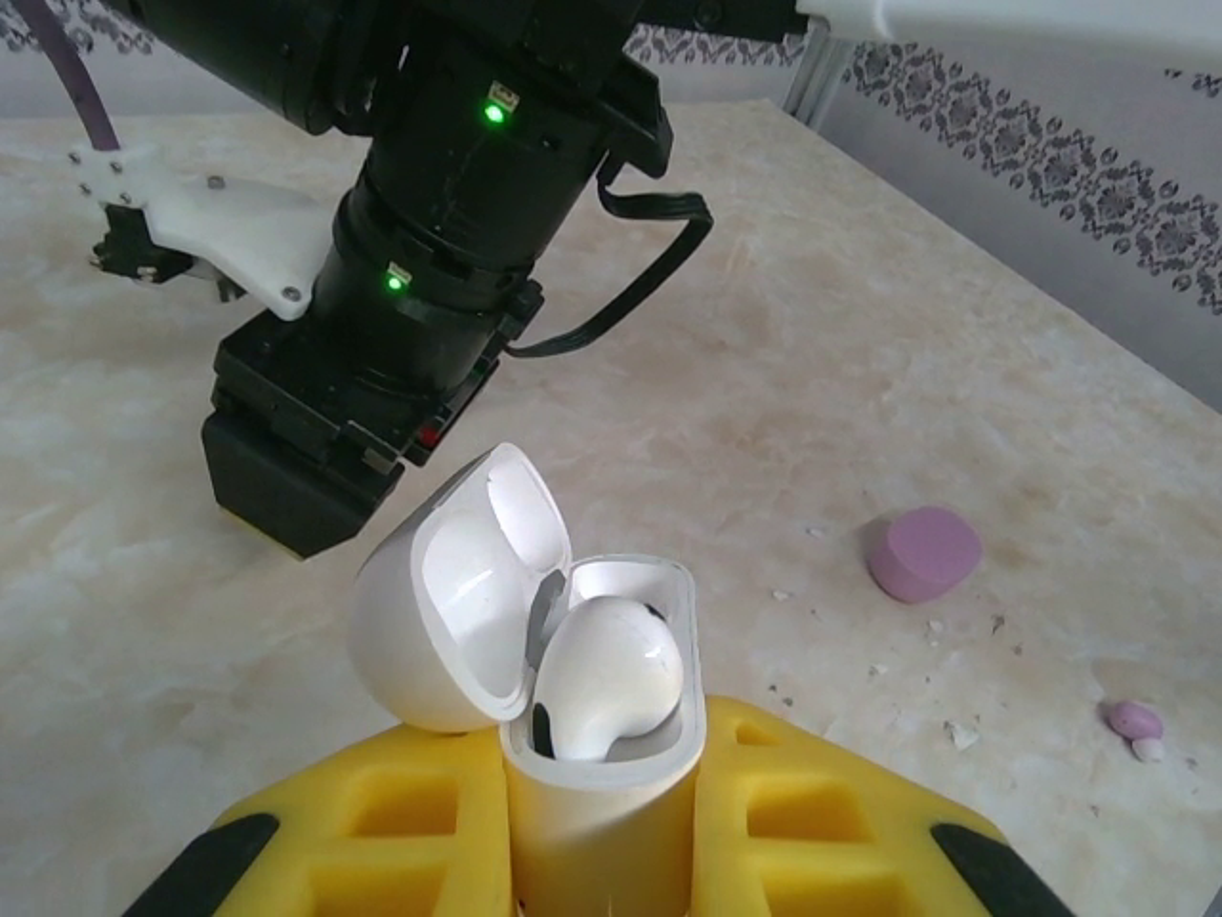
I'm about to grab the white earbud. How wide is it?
1.5cm
